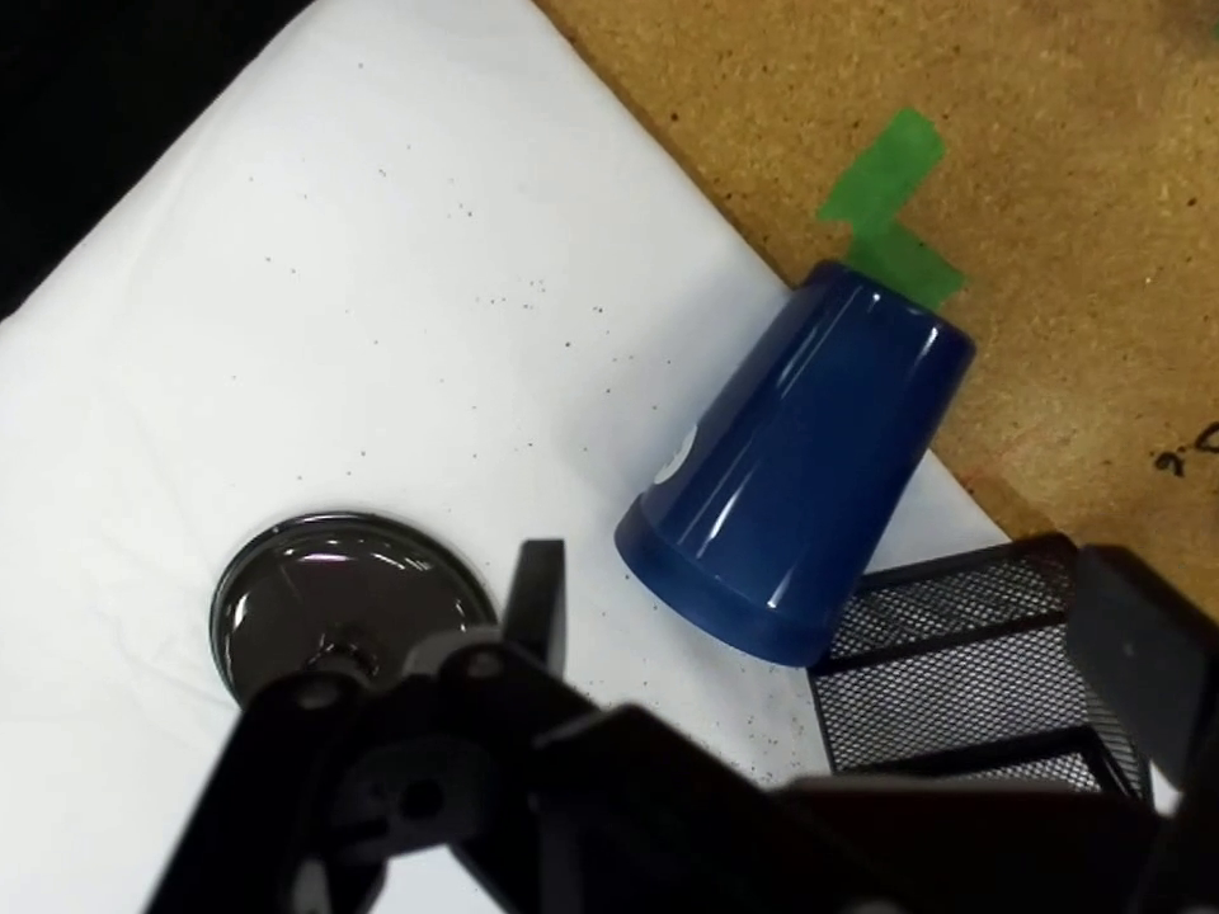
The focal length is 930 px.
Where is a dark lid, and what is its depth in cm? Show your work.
Position in the image: (353, 598)
Edge pixels: (209, 618), (481, 581)
Size in the image = √((481 - 209)² + (618 - 581)²) = 275 px
True size ≈ 11.0 cm
Distance from the camera = focal length · true size / size in the image = 930 · 11.0 / 275 = 37.2 cm
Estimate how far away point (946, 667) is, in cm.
35.3
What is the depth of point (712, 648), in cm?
39.2
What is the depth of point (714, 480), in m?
0.294
